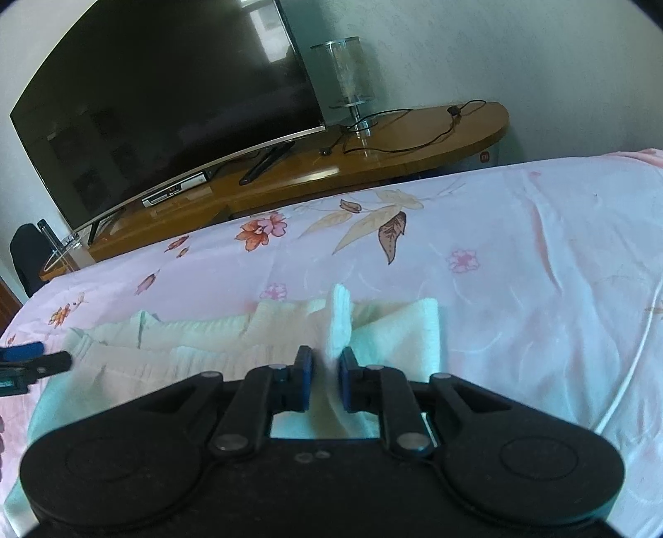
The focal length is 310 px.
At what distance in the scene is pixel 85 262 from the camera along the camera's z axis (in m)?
0.923

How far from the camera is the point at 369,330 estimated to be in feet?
0.552

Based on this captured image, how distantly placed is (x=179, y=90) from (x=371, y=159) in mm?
546

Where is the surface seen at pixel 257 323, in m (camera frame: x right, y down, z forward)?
(-0.049, 0.033, 0.224)

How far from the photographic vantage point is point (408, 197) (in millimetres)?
294

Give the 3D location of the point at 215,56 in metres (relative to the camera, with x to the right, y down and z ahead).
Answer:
(-0.264, -0.547, 0.574)

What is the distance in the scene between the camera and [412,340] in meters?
0.163

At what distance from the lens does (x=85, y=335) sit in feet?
0.975

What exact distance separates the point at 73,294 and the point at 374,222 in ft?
1.700

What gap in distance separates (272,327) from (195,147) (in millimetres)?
753

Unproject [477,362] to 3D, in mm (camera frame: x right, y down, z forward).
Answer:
(86, 47, 153)

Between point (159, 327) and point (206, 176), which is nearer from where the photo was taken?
point (159, 327)

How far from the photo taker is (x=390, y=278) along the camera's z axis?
0.733 ft

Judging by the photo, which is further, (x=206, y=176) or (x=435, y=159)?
(x=206, y=176)

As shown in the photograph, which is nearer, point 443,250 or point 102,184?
point 443,250

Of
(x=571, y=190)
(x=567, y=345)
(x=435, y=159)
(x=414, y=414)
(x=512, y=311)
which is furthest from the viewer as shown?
(x=435, y=159)

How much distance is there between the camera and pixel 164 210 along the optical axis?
85.4 centimetres

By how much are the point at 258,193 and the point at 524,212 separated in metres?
0.558

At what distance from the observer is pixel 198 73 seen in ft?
1.988

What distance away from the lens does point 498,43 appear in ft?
1.940

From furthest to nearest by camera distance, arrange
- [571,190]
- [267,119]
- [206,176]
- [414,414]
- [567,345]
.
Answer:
1. [206,176]
2. [267,119]
3. [571,190]
4. [567,345]
5. [414,414]

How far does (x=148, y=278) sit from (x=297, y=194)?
38.3 centimetres

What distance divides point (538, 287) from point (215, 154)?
2.718 feet
